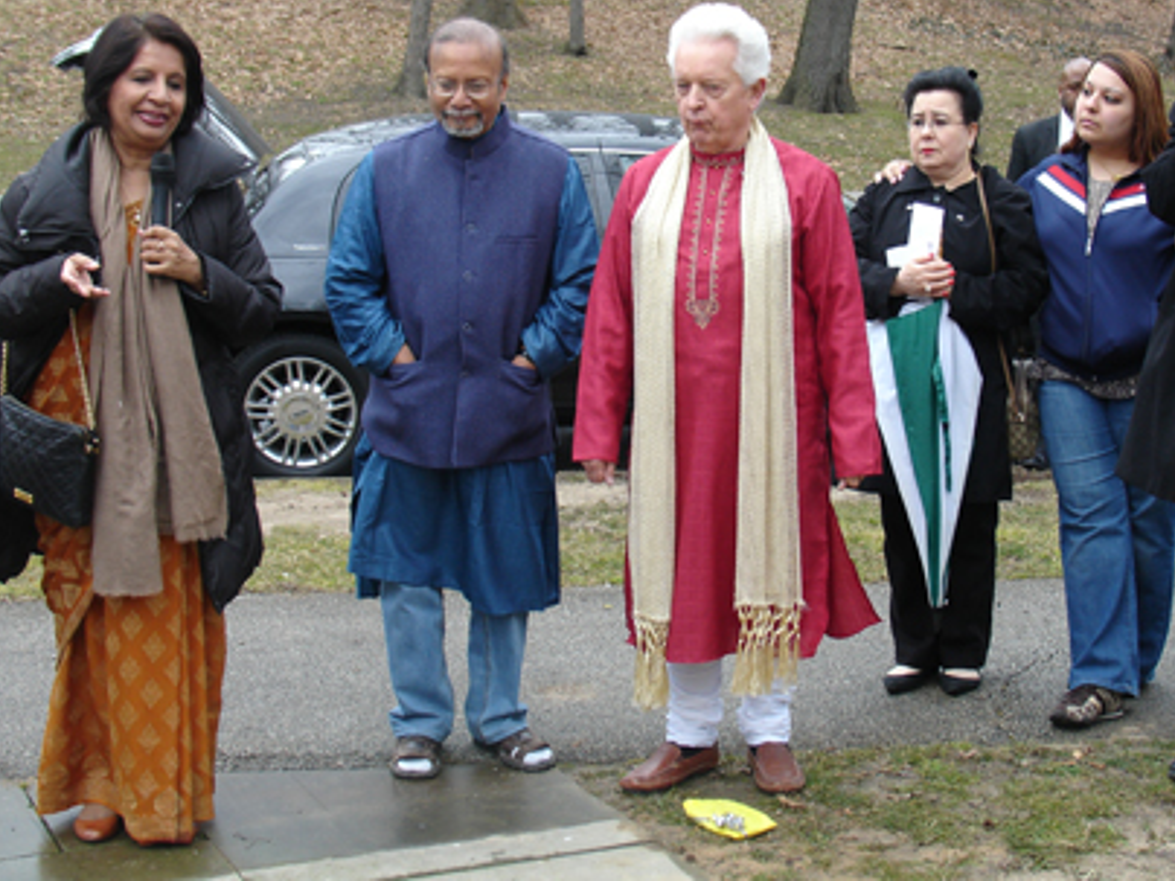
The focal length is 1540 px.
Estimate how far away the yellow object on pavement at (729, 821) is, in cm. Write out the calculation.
Edges: (682, 802), (775, 828)
Real size ≈ 23.9 cm
Size in pixels = √((775 − 682)² + (828 − 802)²) = 97 px
Distance = focal length × real size / size in pixels = 1540 × 23.9 / 97 = 379.4 cm
